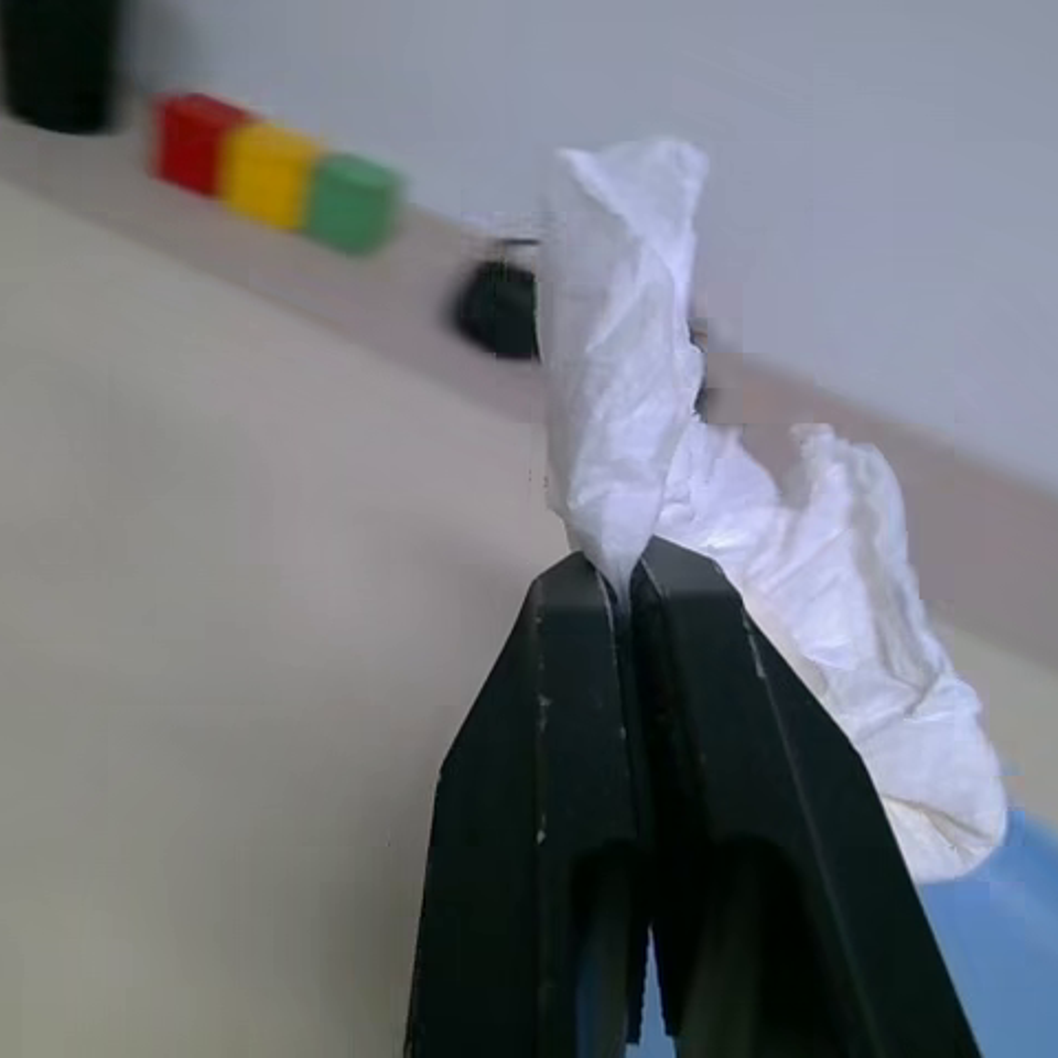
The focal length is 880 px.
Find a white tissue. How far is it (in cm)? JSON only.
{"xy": [812, 552], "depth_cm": 13.6}
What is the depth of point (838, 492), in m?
0.141
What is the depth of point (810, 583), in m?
0.134
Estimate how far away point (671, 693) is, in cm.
6.8
